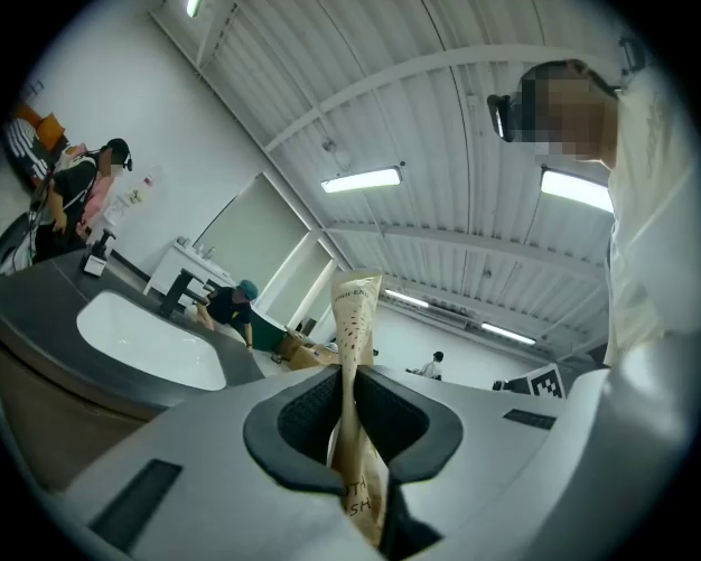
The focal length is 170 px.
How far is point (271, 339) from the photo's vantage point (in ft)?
9.271

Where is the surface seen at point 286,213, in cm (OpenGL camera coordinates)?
(-133.2, 139.5, -323.3)

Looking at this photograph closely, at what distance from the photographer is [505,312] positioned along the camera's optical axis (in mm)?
2619

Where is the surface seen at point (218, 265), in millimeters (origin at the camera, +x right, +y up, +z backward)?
(-2304, 254, -2514)

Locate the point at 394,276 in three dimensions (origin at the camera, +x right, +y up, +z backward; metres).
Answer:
(1.133, 0.115, -4.244)

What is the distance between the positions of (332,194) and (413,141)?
1.768 meters

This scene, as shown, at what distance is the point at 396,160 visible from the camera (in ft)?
5.544

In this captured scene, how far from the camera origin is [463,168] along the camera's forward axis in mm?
1338

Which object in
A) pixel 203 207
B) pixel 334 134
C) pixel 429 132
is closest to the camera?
pixel 429 132

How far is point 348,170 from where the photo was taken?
1884 mm

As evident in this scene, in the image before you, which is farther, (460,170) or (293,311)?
(293,311)

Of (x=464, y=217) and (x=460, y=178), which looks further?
(x=464, y=217)

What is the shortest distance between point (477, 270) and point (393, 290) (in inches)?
91.61

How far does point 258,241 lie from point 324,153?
6.449 feet

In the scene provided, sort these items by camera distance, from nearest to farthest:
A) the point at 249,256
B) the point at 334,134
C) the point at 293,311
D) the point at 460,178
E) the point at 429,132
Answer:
the point at 429,132
the point at 460,178
the point at 334,134
the point at 249,256
the point at 293,311

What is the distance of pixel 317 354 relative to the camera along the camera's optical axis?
305.3 centimetres

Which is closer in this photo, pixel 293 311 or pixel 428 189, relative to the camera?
pixel 428 189

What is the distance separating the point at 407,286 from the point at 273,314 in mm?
3156

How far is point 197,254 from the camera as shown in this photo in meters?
2.017

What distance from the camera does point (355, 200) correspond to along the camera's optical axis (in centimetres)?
269.9

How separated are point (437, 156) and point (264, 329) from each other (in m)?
3.408

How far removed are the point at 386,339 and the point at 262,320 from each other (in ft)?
11.838

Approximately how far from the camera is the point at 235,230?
101.84 inches
